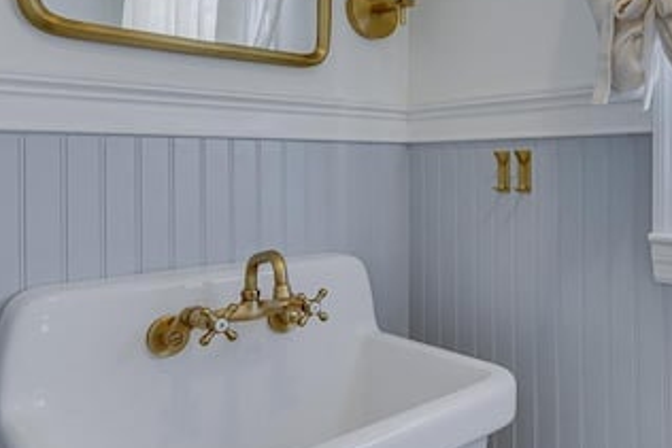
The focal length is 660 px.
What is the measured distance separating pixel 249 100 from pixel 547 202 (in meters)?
0.58

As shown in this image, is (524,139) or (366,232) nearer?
(524,139)

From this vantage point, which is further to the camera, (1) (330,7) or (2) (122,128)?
(1) (330,7)

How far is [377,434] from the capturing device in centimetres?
82

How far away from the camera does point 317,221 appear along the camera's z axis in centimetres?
136

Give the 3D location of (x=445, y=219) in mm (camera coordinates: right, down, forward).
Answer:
(238, -10, 1397)

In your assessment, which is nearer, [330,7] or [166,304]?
[166,304]

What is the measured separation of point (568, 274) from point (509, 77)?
0.40m

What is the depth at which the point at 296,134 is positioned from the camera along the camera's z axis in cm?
133

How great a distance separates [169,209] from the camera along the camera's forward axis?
1187 mm

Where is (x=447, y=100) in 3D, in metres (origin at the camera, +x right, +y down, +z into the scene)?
(0.24, -0.26, 1.36)

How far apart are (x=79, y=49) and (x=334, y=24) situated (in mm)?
493

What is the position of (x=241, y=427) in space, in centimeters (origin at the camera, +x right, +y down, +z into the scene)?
(-15, 33, 117)

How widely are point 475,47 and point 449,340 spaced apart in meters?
0.62

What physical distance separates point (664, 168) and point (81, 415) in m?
0.92

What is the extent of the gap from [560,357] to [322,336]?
0.44 meters

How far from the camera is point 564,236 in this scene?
3.74 feet

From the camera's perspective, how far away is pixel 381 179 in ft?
4.80

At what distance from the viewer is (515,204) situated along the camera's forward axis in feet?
4.03

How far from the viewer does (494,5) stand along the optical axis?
4.13ft

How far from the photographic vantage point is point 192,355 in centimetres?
112
